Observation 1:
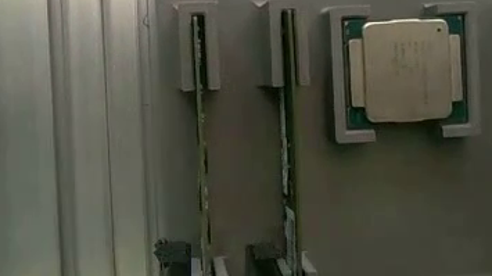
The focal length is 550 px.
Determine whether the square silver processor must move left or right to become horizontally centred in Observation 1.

left

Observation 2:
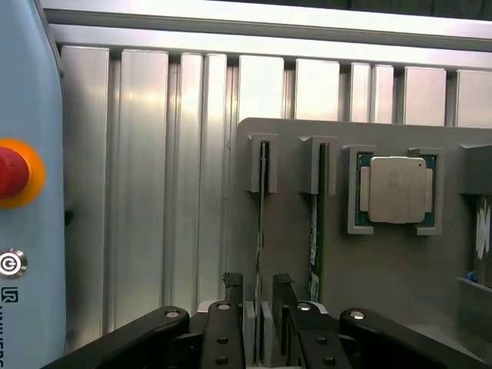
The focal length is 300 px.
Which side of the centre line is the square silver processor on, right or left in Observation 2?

right

